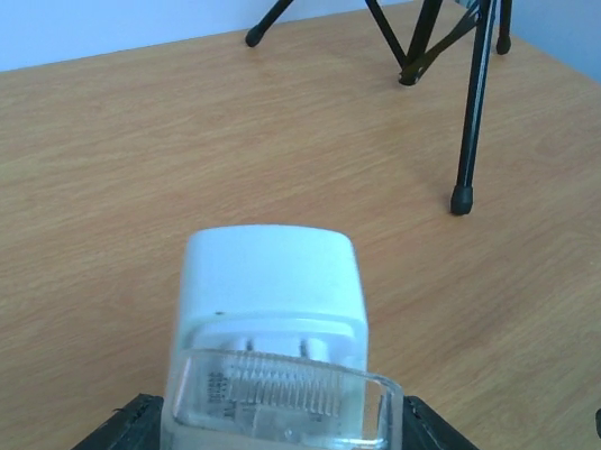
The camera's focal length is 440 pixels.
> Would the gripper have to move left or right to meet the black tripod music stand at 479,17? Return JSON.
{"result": "right"}
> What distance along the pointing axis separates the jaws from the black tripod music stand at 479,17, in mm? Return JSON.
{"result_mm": 341}
